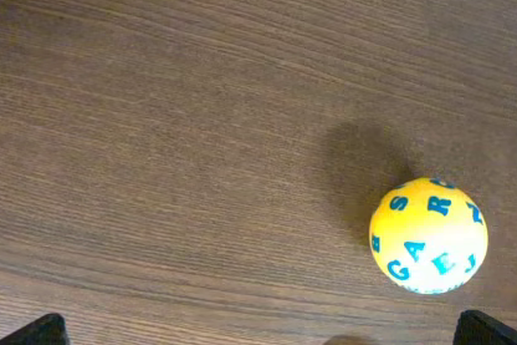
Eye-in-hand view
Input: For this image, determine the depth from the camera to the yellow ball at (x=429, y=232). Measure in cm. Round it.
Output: About 21 centimeters.
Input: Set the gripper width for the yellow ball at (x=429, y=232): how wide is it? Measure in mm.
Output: About 61 millimeters.
